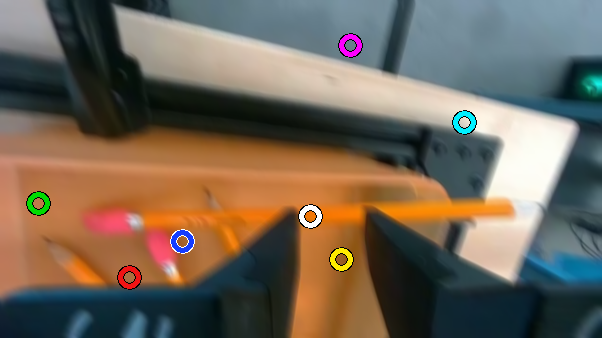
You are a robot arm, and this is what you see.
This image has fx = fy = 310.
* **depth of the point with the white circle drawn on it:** 13.0 cm
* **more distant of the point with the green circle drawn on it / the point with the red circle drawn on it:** the point with the red circle drawn on it
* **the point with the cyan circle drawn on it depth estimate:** 21.2 cm
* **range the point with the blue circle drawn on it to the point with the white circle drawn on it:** 8.1 cm
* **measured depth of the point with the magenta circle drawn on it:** 103.7 cm
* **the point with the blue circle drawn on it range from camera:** 16.5 cm
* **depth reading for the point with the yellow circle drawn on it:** 20.8 cm
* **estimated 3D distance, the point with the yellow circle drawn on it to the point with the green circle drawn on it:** 16.8 cm
